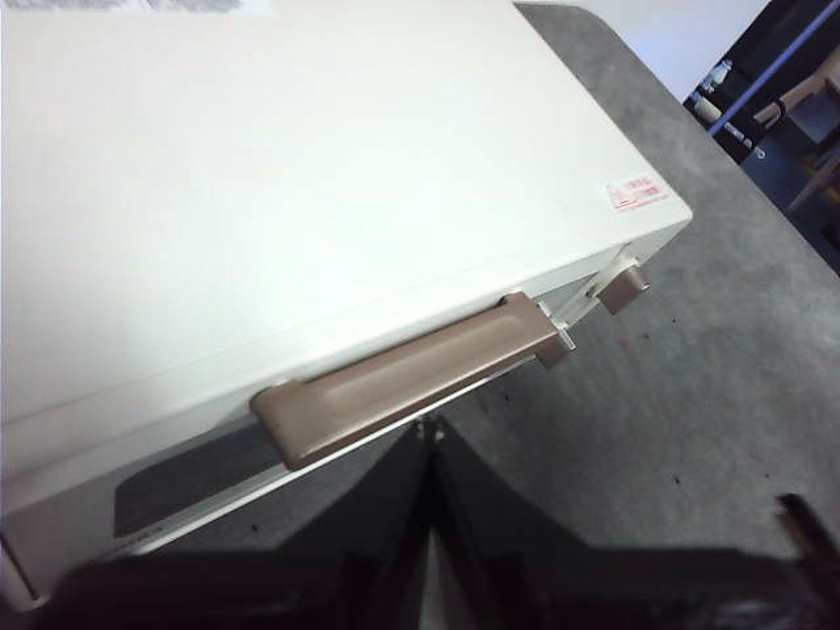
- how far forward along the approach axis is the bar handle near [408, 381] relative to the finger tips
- Around 0.094 m forward.
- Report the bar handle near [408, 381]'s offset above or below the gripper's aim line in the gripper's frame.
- The gripper should go 0.029 m down.
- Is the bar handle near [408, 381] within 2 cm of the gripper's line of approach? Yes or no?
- no
